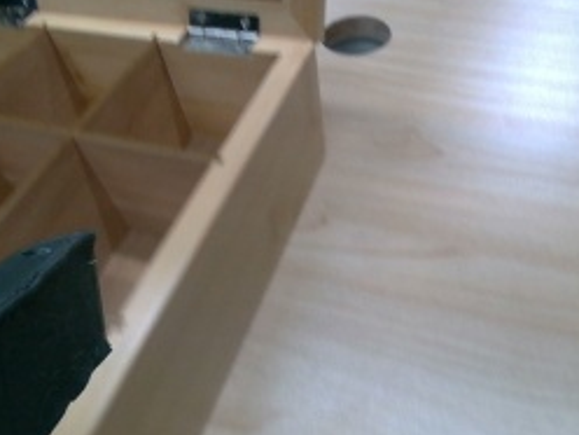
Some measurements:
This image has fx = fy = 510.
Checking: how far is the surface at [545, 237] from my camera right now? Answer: Around 23.7 cm.
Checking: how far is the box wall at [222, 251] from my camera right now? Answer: Around 18.8 cm.
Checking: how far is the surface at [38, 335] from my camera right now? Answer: Around 6.8 cm.
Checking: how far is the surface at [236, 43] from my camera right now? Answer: Around 24.4 cm.
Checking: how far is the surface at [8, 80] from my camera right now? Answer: Around 26.6 cm.
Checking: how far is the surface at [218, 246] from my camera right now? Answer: Around 18.4 cm.
